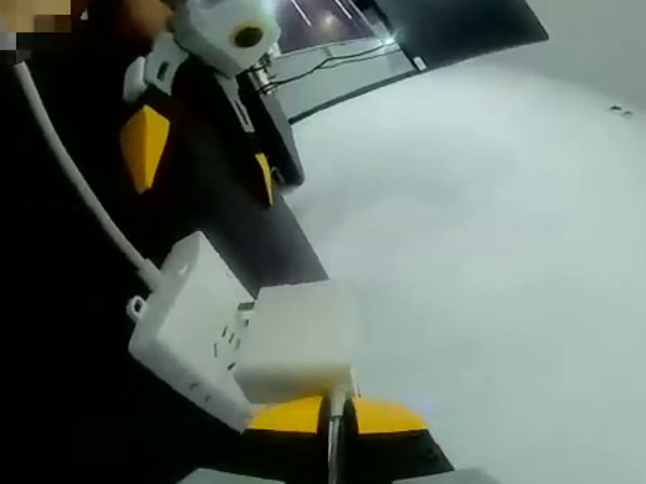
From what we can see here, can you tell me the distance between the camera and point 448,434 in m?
0.433

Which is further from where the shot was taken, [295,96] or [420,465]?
[295,96]

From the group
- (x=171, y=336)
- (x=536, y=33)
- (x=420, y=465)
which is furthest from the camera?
(x=536, y=33)

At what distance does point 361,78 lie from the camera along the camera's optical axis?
250.4 centimetres

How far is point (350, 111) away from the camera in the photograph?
2.254 meters

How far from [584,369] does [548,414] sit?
114 millimetres

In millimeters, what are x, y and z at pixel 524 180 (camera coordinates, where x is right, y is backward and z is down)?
(657, -853, -211)

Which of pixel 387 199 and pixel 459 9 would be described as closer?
pixel 459 9

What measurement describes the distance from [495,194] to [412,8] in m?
0.610

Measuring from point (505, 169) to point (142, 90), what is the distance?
42.97 inches

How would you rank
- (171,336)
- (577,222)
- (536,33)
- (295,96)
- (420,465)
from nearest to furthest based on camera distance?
1. (420,465)
2. (171,336)
3. (536,33)
4. (577,222)
5. (295,96)

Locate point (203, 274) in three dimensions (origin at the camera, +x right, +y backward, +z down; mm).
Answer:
(-70, -172, 18)

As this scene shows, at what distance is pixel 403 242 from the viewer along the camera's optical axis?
2.884 ft

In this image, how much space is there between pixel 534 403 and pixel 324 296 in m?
0.511

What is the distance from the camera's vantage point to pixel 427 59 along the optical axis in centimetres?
52.6

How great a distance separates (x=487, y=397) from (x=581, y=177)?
794mm

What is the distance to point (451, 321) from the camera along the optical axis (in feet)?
2.014

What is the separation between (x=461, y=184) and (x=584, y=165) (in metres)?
0.481

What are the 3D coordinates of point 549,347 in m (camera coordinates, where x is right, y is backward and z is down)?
(0.433, -0.455, 0.200)

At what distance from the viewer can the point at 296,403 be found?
100 mm

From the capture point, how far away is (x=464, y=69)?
2140 mm

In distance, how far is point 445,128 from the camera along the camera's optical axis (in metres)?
1.361
